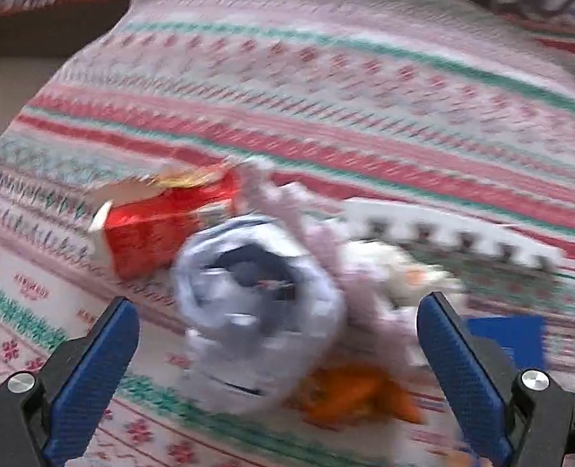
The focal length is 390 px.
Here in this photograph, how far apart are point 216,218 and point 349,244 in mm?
74

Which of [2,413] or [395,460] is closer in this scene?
[2,413]

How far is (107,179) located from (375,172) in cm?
19.9

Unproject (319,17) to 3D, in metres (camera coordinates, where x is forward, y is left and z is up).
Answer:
(0.347, -0.032, 0.212)

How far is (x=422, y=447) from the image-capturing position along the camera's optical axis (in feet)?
0.593

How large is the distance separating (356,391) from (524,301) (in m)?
0.123

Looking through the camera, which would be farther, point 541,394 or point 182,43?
point 182,43

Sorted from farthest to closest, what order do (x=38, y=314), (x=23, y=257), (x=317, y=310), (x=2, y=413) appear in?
(x=23, y=257) > (x=38, y=314) > (x=317, y=310) > (x=2, y=413)

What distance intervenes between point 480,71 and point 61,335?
0.395m

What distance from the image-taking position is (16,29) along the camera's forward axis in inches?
29.43

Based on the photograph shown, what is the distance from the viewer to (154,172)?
0.910 ft

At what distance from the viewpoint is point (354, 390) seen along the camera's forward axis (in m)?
0.180

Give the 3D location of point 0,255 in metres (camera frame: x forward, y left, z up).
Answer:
(0.251, 0.225, -0.023)

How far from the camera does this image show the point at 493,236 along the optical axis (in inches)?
8.70

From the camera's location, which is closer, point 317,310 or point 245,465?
point 317,310

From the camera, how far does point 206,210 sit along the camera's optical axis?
8.52 inches

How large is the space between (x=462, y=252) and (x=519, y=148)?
111 mm

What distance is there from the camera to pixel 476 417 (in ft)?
0.250

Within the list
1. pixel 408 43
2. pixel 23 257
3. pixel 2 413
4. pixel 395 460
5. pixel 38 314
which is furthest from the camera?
pixel 408 43

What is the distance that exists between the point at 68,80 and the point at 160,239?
0.848 feet

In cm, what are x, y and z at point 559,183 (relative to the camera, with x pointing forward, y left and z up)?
(24.8, -20.9, 3.3)

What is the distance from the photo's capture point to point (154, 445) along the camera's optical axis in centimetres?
18.9

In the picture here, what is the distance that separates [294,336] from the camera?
136 millimetres
